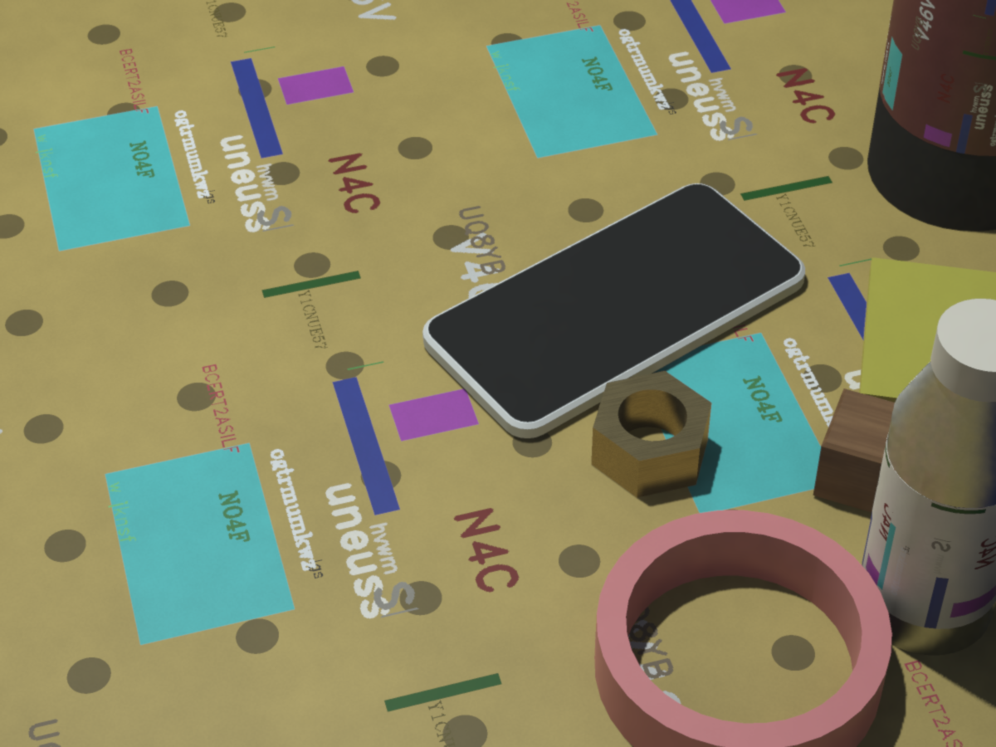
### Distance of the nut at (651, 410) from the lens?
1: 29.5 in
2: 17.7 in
1

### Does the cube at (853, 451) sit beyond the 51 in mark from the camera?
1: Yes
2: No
2

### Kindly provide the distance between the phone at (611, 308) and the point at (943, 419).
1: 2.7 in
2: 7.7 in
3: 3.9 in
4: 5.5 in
2

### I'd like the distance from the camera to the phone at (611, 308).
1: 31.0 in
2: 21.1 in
1

